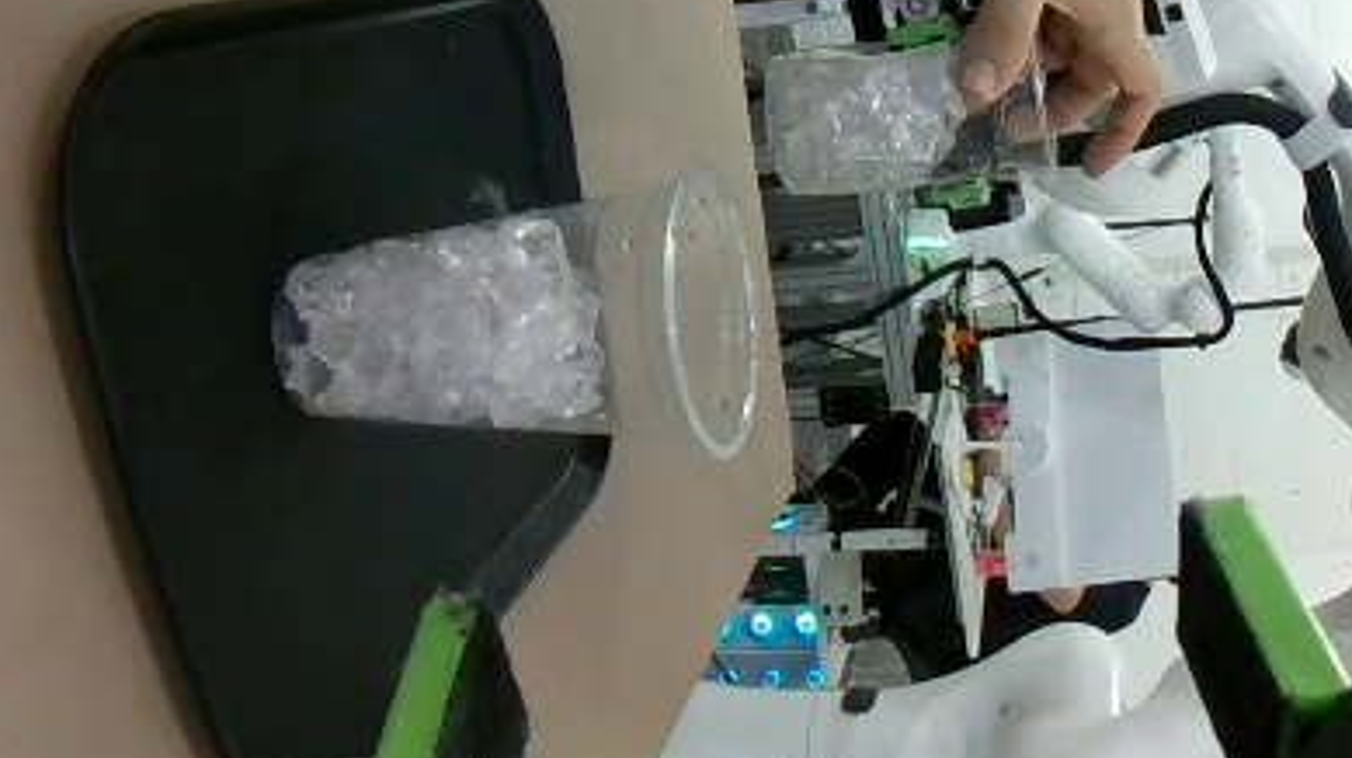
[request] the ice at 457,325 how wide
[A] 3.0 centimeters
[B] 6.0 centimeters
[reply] [B]
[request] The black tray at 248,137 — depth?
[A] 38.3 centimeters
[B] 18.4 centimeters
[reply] [A]
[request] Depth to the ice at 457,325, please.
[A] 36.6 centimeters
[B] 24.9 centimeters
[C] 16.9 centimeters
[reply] [A]
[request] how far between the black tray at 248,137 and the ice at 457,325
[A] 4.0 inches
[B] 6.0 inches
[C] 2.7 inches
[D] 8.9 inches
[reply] [A]
